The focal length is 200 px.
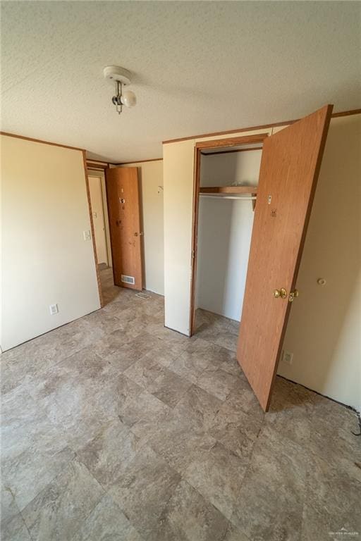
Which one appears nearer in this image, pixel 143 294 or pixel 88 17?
pixel 88 17

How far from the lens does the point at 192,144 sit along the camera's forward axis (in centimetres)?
185

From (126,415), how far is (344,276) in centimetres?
195

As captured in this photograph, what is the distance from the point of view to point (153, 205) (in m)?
3.14

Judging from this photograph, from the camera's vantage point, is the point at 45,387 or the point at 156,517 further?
the point at 45,387

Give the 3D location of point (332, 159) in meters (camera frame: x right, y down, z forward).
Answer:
(1.04, -0.76, 1.34)

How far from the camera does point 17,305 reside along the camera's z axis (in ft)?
7.09

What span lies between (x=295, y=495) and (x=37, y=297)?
2789mm

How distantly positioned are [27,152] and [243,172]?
230cm

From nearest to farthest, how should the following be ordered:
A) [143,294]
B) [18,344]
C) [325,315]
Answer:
[325,315] → [18,344] → [143,294]

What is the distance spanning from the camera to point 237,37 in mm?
686

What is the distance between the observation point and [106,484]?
1142 mm

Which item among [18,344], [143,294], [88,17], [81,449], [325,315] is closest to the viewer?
[88,17]

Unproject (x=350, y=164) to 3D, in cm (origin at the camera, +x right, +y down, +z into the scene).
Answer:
(112, -70, 129)

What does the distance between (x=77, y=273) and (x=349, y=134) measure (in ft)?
9.82

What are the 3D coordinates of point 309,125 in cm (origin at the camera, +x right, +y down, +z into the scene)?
(71, -80, 107)

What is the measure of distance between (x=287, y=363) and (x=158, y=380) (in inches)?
47.9

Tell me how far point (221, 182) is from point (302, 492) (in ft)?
8.93

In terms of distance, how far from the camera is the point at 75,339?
2.36 metres

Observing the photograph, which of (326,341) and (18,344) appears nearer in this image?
(326,341)

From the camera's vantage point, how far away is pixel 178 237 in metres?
2.16

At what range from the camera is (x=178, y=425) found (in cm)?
145

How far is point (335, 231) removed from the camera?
1.41 m
